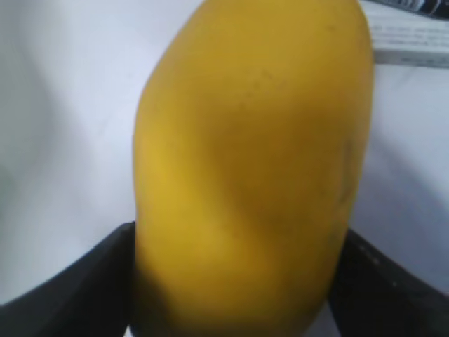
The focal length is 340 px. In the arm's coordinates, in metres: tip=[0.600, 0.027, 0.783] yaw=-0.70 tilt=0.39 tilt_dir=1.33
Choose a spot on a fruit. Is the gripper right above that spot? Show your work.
Fruit: at (238, 281)
Going straight down, the gripper lands at: (232, 257)
Error right in the image ~ 0.009 m
Error up in the image ~ 0.010 m, ignoring height (the point only appears below the landing spot because of the viewpoint)
Image right, in the arm's axes = (cos(yaw), sin(yaw)) = (cos(-0.70), sin(-0.70)) = (0.765, -0.644)
Image up, in the arm's axes = (-sin(yaw), cos(yaw)) = (0.644, 0.765)
Move = error right * image right + error up * image up = 0.009 * (0.765, -0.644) + 0.010 * (0.644, 0.765) = (0.013, 0.002) m
New position = tip + move = (0.600, 0.027) + (0.013, 0.002) = (0.613, 0.029) m
Length of the move = sqrt(0.013**2 + 0.002**2) = 0.013 m
Lined up (within 0.02 m)? 0.013 < 0.02, so yes
